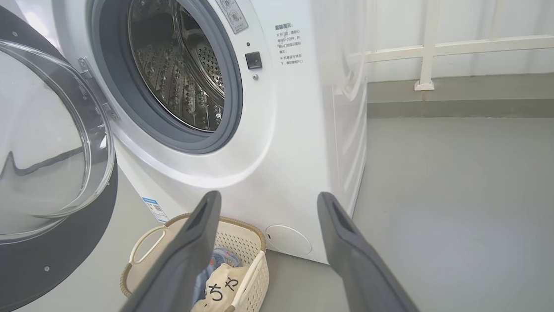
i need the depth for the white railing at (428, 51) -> 104.5 centimetres
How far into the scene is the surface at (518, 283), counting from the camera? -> 45.6 centimetres
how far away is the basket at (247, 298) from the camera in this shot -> 43.3 centimetres
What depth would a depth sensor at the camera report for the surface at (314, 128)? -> 36.3 centimetres
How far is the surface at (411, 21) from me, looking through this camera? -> 105.9 centimetres
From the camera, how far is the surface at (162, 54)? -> 69.9 centimetres
